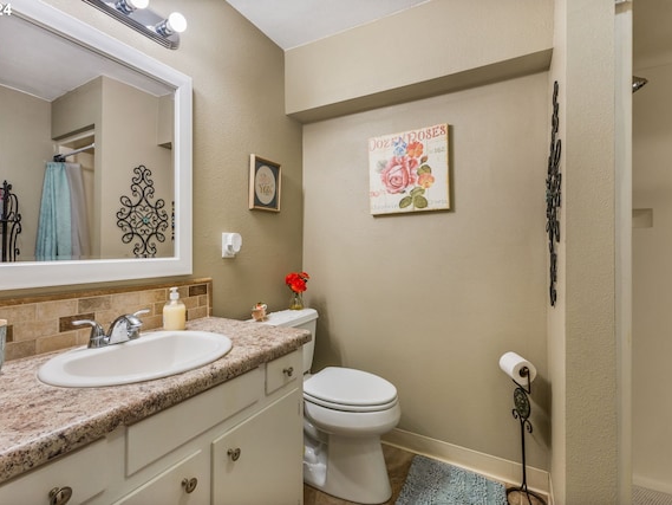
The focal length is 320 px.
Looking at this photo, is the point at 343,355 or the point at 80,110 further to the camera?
the point at 343,355

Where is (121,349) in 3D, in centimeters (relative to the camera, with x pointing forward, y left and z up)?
(107, 71, -32)

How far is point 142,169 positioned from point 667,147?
2.48 m

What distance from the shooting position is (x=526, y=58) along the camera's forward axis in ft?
4.85

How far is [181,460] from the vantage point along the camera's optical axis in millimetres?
802

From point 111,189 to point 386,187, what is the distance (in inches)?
53.2

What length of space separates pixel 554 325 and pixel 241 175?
5.40 feet

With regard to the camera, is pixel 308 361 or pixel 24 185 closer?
pixel 24 185

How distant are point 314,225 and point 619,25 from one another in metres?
1.65

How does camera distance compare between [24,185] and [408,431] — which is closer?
[24,185]

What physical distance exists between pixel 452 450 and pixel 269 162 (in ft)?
6.28

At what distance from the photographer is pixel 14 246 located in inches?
38.5

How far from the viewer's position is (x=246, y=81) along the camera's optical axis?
1.79 m

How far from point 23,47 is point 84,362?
38.8 inches

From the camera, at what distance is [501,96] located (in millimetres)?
1651

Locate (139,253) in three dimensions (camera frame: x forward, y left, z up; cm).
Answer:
(129, 79, 0)

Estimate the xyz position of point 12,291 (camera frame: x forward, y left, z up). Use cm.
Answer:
(96, 96, -12)

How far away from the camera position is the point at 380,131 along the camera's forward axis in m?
1.96

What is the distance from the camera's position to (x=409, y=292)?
1888 mm

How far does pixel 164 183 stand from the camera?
1.39 m

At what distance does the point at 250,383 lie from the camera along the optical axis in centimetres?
100
